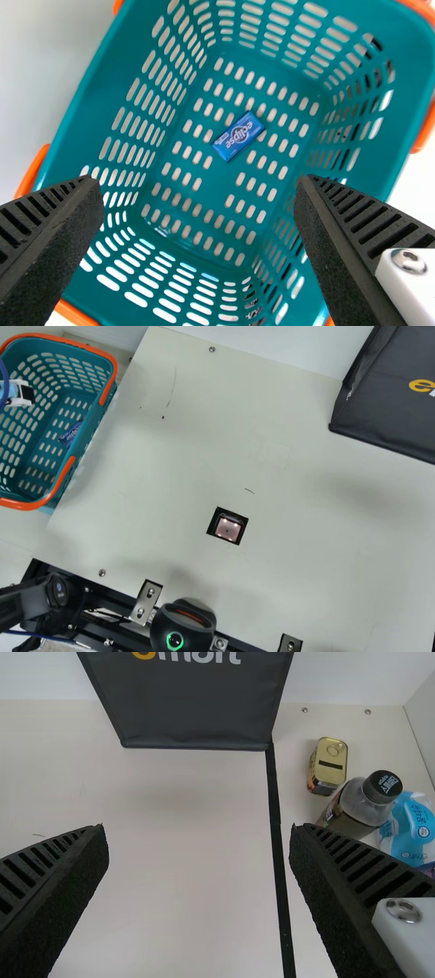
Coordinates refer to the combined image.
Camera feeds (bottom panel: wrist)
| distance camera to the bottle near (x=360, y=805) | 343mm |
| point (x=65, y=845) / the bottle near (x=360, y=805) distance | 345mm |
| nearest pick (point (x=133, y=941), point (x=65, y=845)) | point (x=65, y=845) |
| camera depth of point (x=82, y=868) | 91mm |
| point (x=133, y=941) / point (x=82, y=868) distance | 356mm |
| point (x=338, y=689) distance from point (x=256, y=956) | 552mm |
